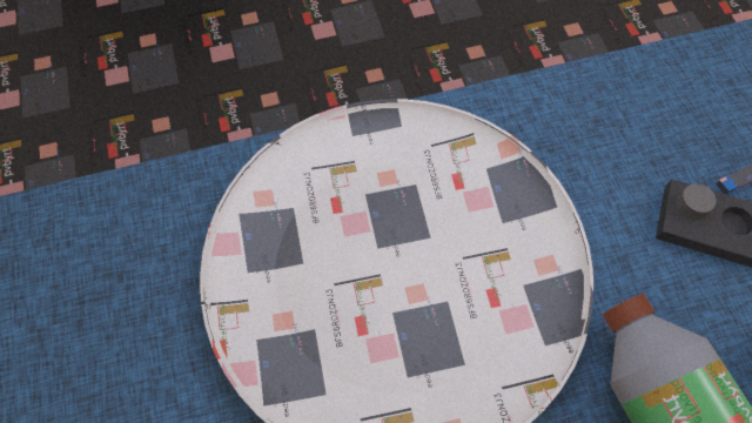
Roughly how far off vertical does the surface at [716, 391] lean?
79 degrees
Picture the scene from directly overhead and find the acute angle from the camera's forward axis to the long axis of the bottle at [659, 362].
22 degrees
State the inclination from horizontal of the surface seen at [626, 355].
67 degrees
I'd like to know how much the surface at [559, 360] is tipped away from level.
27 degrees
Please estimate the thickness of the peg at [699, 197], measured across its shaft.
2.3 centimeters
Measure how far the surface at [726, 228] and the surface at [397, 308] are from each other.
25.3 centimeters
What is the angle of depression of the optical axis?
65 degrees
